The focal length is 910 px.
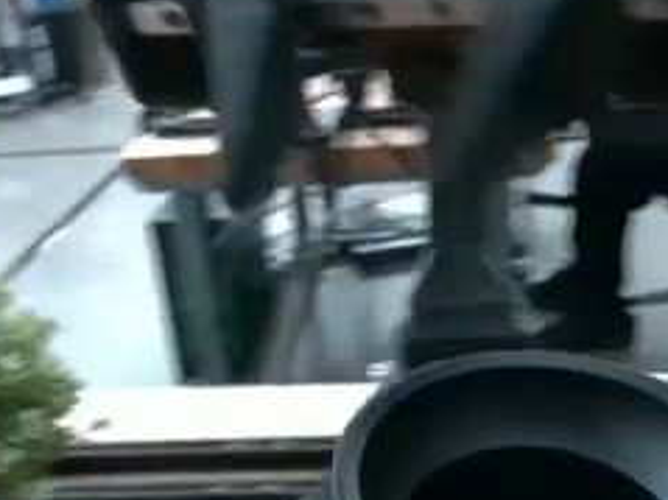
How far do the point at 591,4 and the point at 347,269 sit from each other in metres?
2.628

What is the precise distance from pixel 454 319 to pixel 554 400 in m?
0.511

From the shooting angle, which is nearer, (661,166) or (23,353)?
(23,353)

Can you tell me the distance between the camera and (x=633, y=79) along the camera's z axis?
253 mm

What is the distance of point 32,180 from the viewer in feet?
15.187

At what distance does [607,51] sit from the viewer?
0.790 feet

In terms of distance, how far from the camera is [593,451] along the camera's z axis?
88mm

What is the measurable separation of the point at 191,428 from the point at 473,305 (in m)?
0.324

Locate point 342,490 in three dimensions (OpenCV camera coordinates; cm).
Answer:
(0.1, 2.1, 7.9)

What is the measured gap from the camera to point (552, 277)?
245.3 centimetres

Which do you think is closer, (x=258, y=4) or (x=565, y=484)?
(x=565, y=484)

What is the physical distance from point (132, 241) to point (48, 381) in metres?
3.240

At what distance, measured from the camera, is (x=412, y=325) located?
24.37 inches

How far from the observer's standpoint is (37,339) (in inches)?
22.40

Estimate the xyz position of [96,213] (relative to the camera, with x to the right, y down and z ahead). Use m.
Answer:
(-1.023, -0.149, 4.087)

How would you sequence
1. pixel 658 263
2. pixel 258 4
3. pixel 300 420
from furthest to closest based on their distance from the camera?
pixel 658 263, pixel 300 420, pixel 258 4

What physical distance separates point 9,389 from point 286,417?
0.309 m

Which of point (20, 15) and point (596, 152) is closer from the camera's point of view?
point (596, 152)

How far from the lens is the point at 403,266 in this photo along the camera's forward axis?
9.146 feet

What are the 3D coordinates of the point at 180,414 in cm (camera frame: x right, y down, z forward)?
(-13.8, 15.1, 82.8)

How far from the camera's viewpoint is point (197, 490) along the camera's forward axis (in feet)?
2.326

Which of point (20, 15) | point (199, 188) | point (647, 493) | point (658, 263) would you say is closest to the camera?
point (647, 493)

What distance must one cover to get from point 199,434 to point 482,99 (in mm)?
635
